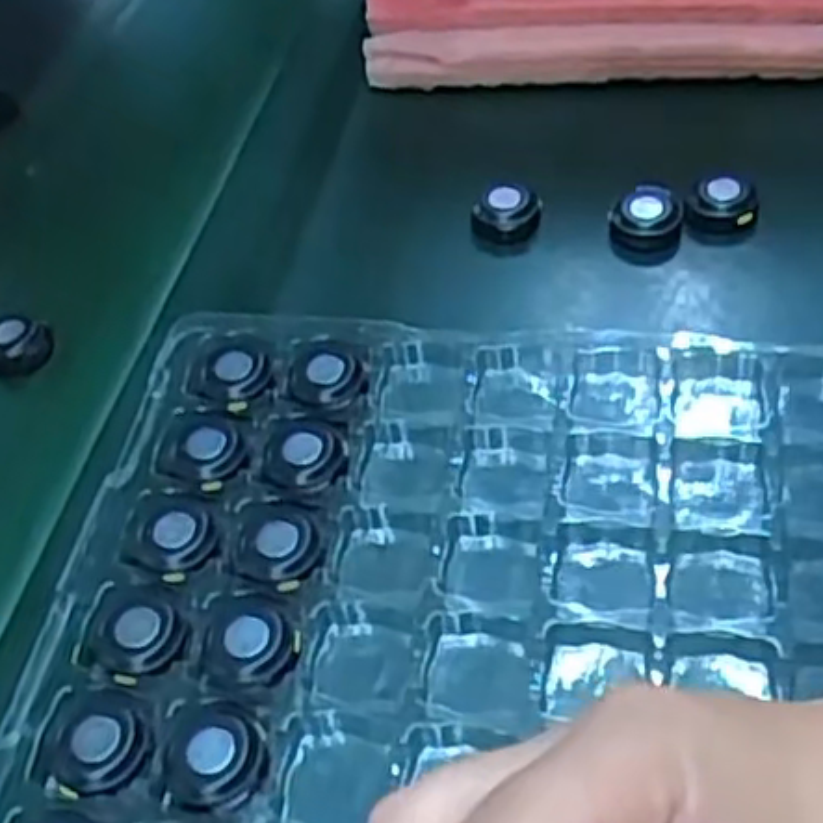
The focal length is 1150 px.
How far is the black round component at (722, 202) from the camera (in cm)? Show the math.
Endpoints: (685, 206), (759, 206)
Actual size ≈ 3.1 cm
Size in the image = 759 − 685 = 74 px
Distance = focal length × actual size ÷ size in the image = 1150 × 3.1 ÷ 74 = 48.2 cm
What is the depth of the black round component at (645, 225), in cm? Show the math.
Endpoints: (645, 184), (645, 265)
Actual size ≈ 3.4 cm
Size in the image = 265 − 184 = 81 px
Distance = focal length × actual size ÷ size in the image = 1150 × 3.4 ÷ 81 = 48.3 cm
